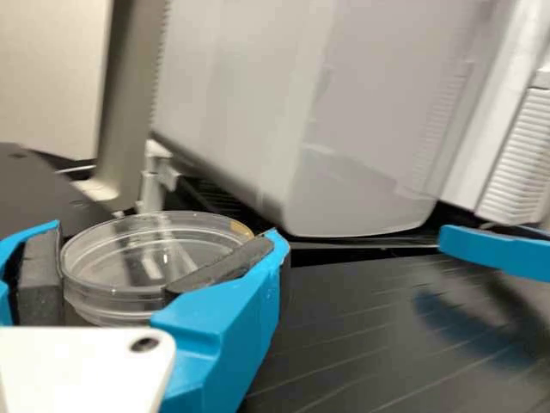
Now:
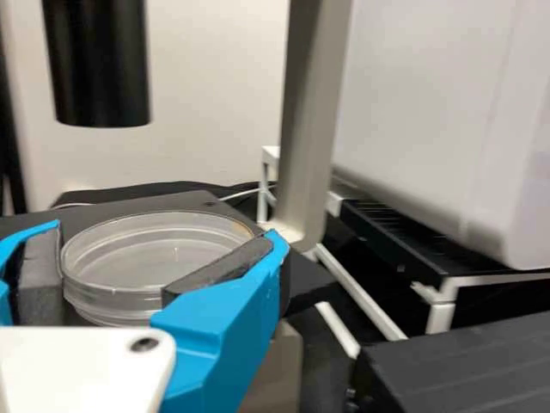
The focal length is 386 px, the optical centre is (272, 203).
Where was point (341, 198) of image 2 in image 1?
[177, 174]
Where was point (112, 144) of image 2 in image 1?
out of view
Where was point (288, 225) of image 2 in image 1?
[103, 185]
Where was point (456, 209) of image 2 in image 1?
[255, 184]
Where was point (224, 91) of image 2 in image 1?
[82, 57]
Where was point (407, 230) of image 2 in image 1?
[226, 204]
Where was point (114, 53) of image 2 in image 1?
out of view
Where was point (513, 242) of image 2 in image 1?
[289, 212]
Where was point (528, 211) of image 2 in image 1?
[302, 188]
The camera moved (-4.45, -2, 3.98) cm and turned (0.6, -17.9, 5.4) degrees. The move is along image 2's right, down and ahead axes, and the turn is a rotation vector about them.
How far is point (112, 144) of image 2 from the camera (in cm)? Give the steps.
Match in image 1: out of view, so can't triangulate
Estimated depth ≈ 79.1 cm
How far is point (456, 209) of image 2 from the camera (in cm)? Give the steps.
Match in image 1: (255, 184)
Lens distortion: small
Corrected for the turn = (255, 184) rotated by (-0.6, 17.9, -5.4) degrees = (376, 183)
Shift in x = 376 − 456 = -80 px
Pixels from centre = 376 − 272 = 104 px
Depth = (focal length × move right − pixels from centre × move ahead) / shift = (386 × (-4.45) − 104 × 3.98) / (-80) = (-1717.7 − 413.92) / (-80) = -2131.62 / (-80) = 26.6 cm
